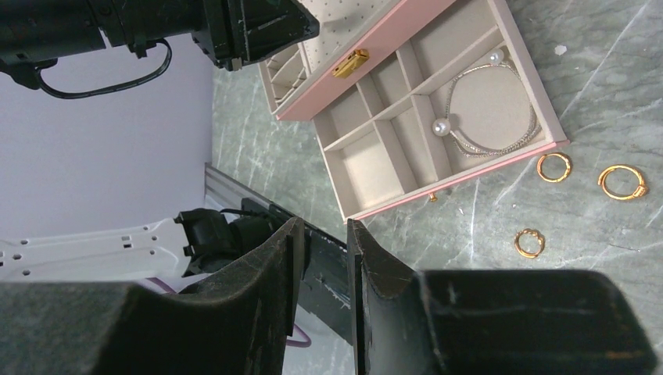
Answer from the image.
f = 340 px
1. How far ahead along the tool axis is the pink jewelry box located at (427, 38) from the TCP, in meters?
Roughly 0.209 m
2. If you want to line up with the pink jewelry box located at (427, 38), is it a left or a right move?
Right
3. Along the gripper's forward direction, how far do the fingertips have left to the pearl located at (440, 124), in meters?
Roughly 0.139 m
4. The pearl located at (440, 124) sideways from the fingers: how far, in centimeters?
9.1 cm right
